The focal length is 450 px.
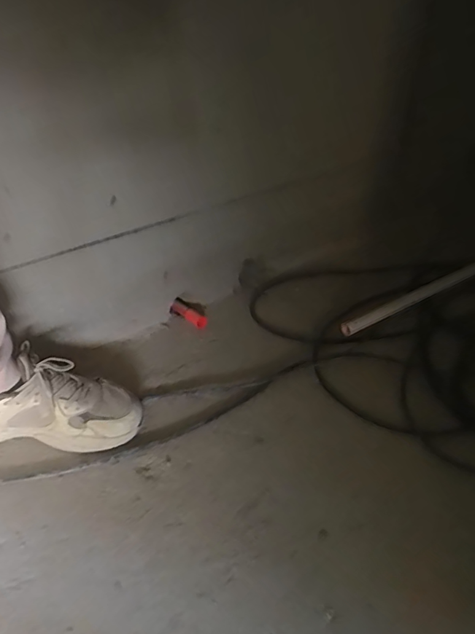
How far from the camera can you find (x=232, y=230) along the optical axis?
0.886 m

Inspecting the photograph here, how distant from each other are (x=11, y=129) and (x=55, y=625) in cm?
58.2

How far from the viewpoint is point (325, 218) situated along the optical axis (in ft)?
3.643

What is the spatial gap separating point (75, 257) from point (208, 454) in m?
0.371

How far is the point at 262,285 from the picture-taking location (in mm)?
989

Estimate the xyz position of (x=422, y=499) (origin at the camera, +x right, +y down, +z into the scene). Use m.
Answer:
(0.252, 0.248, 0.615)

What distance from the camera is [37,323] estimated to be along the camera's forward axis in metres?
0.722

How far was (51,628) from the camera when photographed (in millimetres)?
479

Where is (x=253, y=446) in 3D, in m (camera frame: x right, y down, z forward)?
(0.024, 0.191, 0.668)

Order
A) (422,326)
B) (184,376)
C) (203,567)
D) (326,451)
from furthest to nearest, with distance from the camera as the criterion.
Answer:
(422,326)
(184,376)
(326,451)
(203,567)

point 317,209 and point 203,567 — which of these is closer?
point 203,567

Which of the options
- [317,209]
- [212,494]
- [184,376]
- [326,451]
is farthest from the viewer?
[317,209]

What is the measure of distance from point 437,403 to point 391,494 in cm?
16.7

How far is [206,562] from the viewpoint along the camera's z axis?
1.752ft

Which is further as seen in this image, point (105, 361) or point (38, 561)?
point (105, 361)

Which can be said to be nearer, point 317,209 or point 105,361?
point 105,361

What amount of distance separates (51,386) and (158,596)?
29.9 centimetres

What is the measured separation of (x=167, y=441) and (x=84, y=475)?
0.395 feet

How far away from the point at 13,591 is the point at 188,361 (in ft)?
1.319

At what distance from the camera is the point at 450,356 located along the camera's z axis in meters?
0.875

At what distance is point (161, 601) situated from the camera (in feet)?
1.647

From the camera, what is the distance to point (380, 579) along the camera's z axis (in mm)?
538

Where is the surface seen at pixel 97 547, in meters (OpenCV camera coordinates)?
(-0.170, 0.280, 0.550)
